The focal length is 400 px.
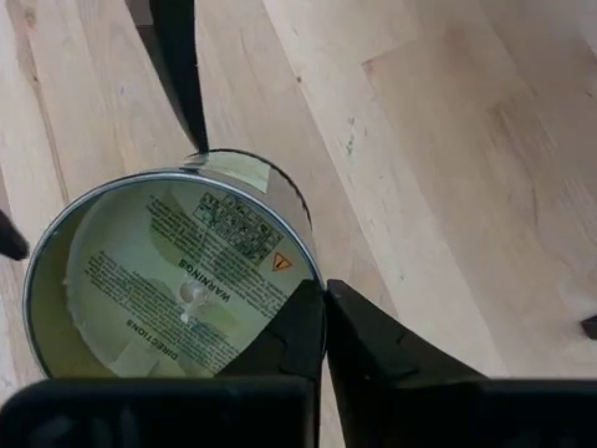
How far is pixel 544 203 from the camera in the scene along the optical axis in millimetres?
262

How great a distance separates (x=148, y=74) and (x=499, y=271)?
11.19 inches

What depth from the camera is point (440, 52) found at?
0.287 m

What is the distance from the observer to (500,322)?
25.0cm

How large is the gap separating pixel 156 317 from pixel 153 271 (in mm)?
15

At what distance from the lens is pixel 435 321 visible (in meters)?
0.253

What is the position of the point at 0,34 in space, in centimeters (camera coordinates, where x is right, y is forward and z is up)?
(-24.9, 32.4, 15.9)

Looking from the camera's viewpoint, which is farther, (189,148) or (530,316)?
(189,148)

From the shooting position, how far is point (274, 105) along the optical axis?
11.41 inches

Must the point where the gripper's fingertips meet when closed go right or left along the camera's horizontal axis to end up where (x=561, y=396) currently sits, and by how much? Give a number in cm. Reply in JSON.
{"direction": "right", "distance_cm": 1.7}

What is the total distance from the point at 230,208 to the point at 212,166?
1.3cm

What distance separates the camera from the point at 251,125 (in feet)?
0.945

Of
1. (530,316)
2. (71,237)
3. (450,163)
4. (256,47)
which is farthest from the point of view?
(256,47)

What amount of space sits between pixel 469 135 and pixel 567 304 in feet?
0.397

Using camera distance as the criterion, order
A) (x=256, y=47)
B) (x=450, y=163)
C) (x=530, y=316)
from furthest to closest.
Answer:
(x=256, y=47), (x=450, y=163), (x=530, y=316)

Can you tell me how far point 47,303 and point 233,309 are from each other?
5.0 cm

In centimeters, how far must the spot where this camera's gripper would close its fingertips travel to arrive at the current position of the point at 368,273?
15.8

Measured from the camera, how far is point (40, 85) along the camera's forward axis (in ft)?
1.018

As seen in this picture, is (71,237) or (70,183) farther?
(70,183)

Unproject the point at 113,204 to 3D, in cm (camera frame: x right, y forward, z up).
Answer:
(-5.2, 11.0, 0.5)

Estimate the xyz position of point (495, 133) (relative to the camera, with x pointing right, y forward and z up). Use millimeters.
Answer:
(130, 273, 60)

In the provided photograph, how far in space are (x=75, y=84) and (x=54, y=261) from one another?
264mm

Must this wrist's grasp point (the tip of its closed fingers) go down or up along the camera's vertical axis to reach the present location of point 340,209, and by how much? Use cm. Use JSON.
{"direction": "up", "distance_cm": 2.9}

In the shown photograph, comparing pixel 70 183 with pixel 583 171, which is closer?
pixel 583 171

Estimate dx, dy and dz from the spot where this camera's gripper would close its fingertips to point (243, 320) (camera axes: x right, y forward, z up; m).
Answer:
(-0.023, 0.012, -0.010)

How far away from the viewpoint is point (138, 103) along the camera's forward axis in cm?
29.9

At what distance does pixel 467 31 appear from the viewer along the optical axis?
0.289 metres
